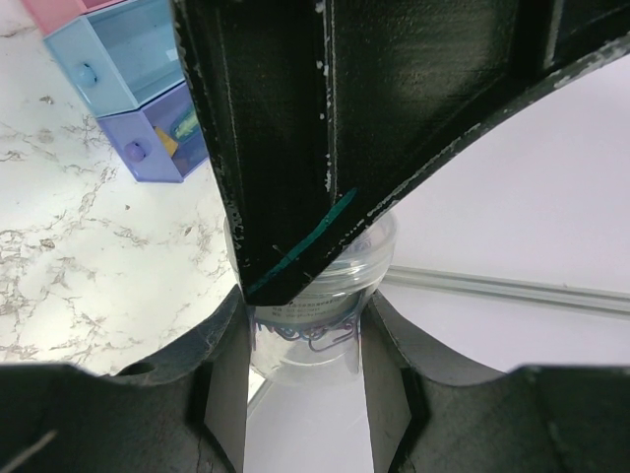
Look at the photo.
What's the depth to the back wall at (492, 286), in centimetres? Just the number. 68.4
does the purple-blue bin at (162, 148) sit closer to the lens than the surface at (273, 287) does no
Camera-to-surface at (69, 236) range, in centimetres? Just the number. 36.0
Order the light blue bin at (128, 54) and the surface at (186, 271) by distance to the camera: which is closest? light blue bin at (128, 54)
what is distance of the surface at (448, 154) to the camera
I need it in centimetres. Just the number. 7.6
